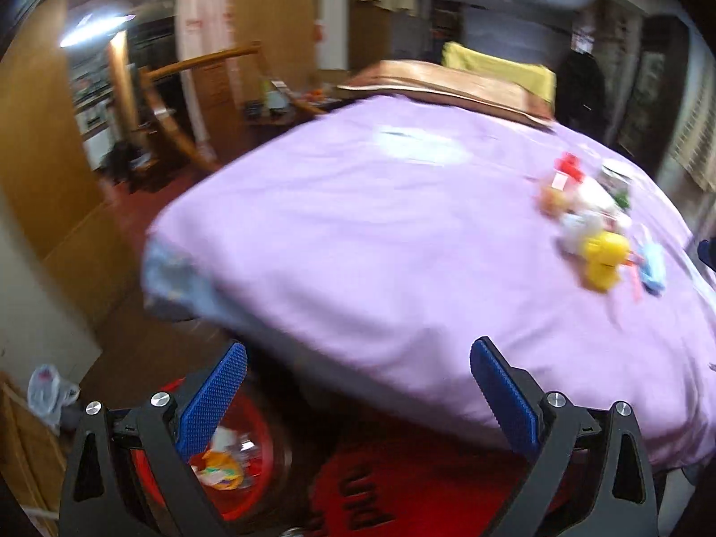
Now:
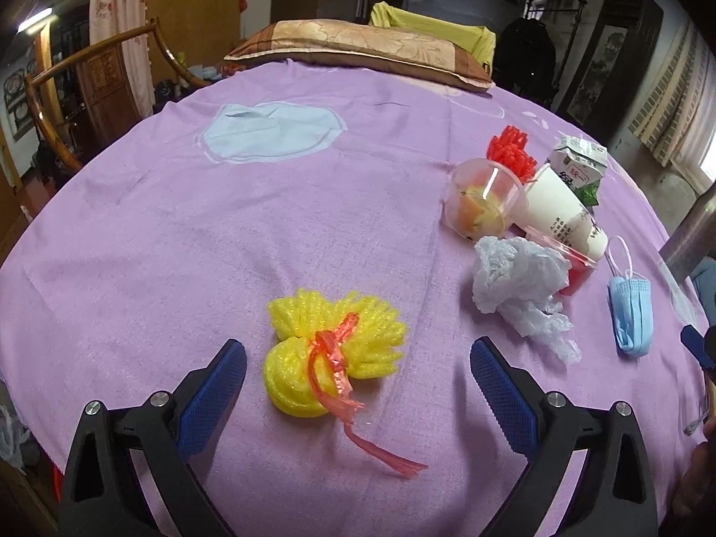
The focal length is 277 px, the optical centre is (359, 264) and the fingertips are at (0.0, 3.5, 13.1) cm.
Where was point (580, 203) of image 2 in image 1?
[614, 202]
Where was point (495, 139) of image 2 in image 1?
[557, 160]
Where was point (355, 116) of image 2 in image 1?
[468, 144]
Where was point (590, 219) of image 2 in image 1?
[620, 209]
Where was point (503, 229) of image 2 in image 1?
[569, 209]
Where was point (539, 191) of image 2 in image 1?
[586, 190]
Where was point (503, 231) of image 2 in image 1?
[569, 210]
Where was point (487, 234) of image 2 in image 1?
[562, 211]
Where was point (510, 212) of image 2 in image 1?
[574, 200]
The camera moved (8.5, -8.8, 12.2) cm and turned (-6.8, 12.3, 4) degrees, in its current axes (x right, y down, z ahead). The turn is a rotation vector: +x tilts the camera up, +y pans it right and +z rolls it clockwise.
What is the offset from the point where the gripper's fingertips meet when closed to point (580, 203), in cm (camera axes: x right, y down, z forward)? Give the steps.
Same point in image 1: (614, 202)
Lens distortion: too large to triangulate
Estimated depth ≈ 17.1 cm
Right of the camera ≈ 18.4 cm
Down from the camera ≈ -5.0 cm
From the fingertips = (right, down, depth) - fingertips = (18.4, -5.0, 17.1) - (0.0, 3.5, 13.1) = (18.4, -8.5, 4.0) cm
Between the fingers? no
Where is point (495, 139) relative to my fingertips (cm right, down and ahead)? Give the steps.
Same point in image 1: (557, 160)
Lens distortion: too large to triangulate
Estimated depth ≈ 17.8 cm
Right of the camera ≈ 10.4 cm
Down from the camera ≈ -9.5 cm
From the fingertips = (right, down, depth) - fingertips = (10.4, -9.5, 17.8) - (0.0, 3.5, 13.1) = (10.4, -13.0, 4.7) cm
Between the fingers? no
